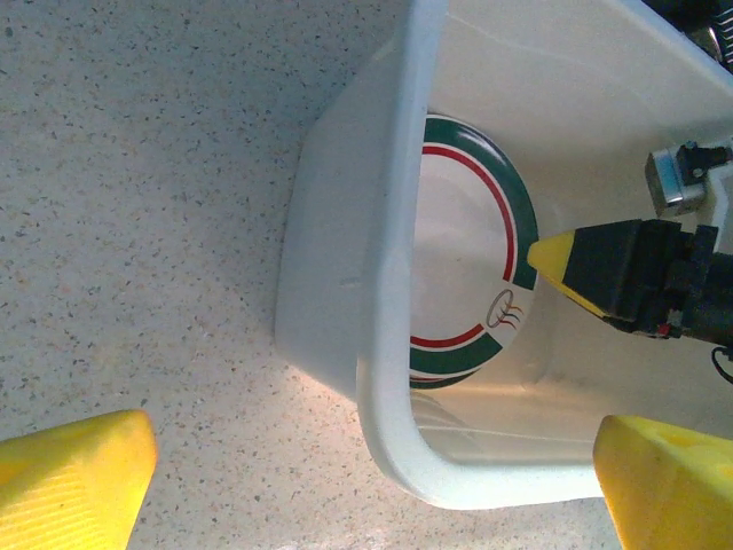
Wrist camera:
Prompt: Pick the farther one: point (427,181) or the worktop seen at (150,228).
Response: Point (427,181)

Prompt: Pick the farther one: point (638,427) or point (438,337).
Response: Point (438,337)

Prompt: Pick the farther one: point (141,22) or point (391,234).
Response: Point (141,22)

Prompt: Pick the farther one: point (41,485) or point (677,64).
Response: Point (677,64)

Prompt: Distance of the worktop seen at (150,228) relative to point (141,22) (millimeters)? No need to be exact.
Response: 127 millimetres

